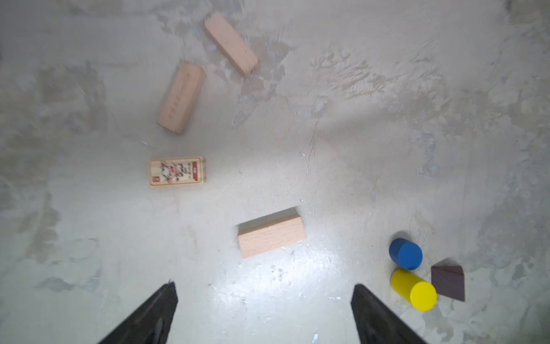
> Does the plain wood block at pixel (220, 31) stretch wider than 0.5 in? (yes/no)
yes
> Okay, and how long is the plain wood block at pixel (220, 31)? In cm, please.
7.7 cm
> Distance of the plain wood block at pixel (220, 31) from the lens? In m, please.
0.223 m
